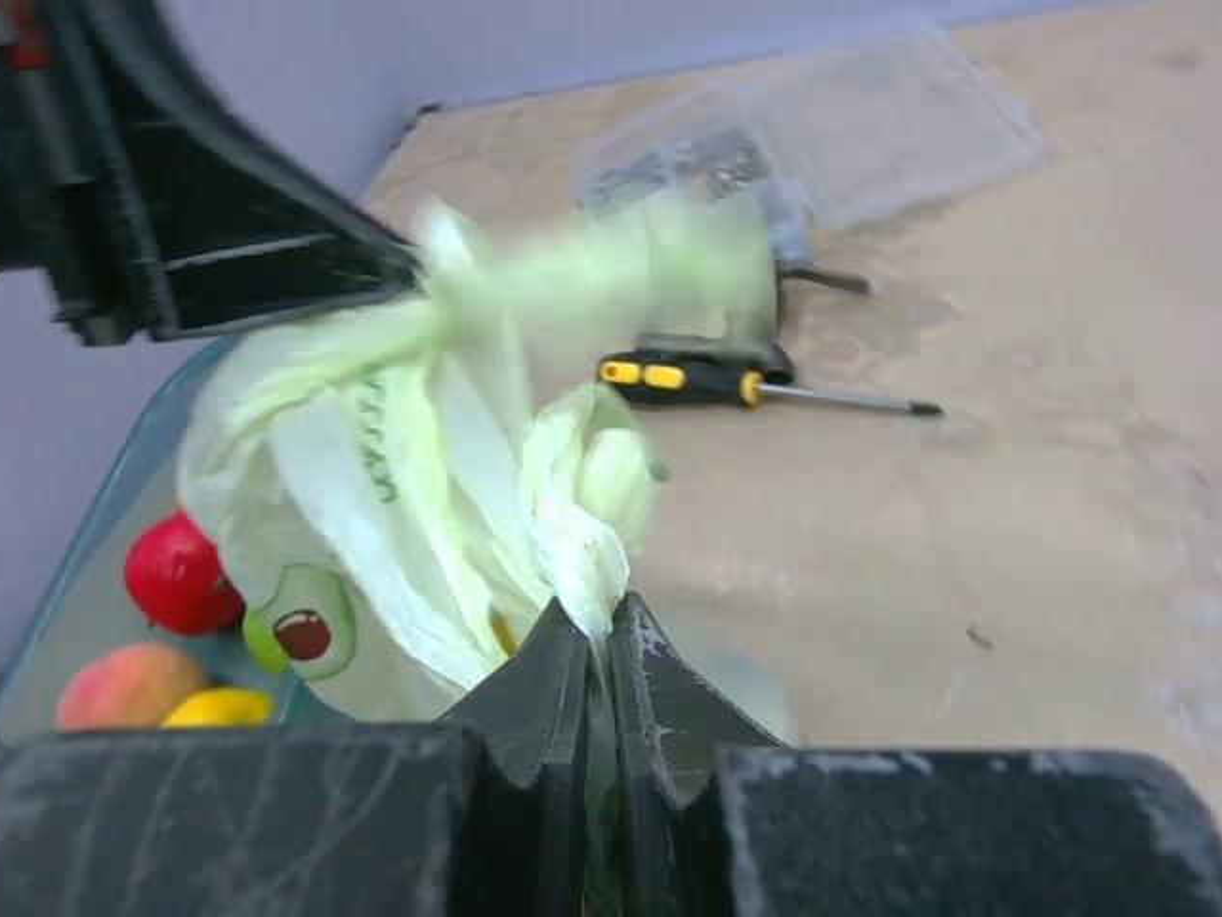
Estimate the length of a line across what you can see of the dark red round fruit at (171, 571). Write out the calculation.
Real span ≈ 7.6 cm
Edge pixels: (143, 535), (218, 629)
Span in the image = √((218 - 143)² + (629 - 535)²) = 120 px
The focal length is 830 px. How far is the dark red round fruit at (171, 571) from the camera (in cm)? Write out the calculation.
Depth = focal length · real span / span in the image = 830 · 7.6 / 120 = 52.6 cm
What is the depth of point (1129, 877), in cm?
3.0
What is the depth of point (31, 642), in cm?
55.3
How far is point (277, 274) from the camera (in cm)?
26.0
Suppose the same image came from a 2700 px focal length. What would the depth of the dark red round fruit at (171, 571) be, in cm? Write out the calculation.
Depth = focal length · real span / span in the image = 2700 · 7.6 / 120 = 171.0 cm
